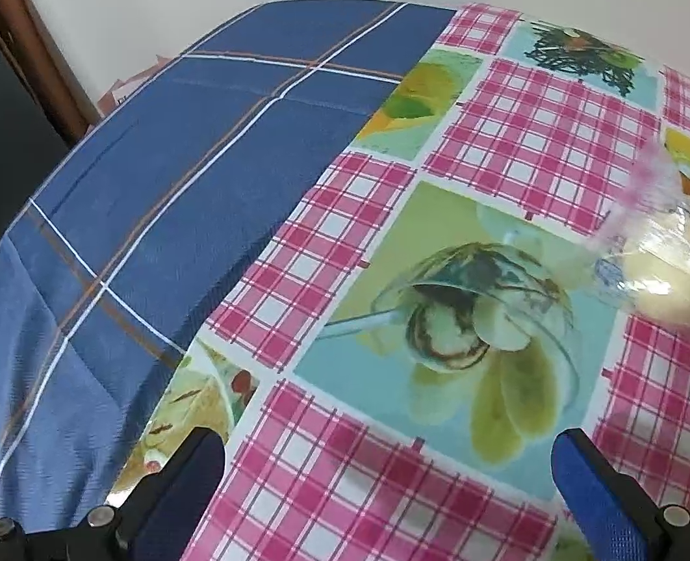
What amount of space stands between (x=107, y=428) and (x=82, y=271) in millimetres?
113

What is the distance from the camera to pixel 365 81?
0.263 meters

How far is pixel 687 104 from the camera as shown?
0.612 feet

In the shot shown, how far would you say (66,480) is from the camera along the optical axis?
0.501 ft

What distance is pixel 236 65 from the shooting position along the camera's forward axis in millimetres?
323

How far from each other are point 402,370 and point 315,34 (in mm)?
324

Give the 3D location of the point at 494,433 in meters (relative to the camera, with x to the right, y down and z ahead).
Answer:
(0.055, 0.056, 0.133)

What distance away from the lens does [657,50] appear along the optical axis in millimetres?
209

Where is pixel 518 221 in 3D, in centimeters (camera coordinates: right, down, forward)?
(8.2, -3.0, 17.8)

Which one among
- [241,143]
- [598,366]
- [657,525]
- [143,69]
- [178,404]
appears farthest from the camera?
[143,69]

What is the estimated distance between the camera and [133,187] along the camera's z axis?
255 millimetres

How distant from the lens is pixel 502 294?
161 mm

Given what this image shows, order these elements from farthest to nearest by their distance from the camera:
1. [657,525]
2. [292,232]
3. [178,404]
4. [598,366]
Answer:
[292,232], [178,404], [598,366], [657,525]

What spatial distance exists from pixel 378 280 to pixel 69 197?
0.277m

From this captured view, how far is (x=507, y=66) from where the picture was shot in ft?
0.760

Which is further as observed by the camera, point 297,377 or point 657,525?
point 297,377

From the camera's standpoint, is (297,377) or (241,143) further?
(241,143)

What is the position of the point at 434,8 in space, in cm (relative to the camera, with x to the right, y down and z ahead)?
(8.0, -27.5, 32.5)

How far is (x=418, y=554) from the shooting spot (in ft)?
0.381

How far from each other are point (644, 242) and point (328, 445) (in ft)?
0.471

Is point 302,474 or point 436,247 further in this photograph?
point 436,247

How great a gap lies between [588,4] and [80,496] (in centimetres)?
47.4

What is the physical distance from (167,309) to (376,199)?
120 mm
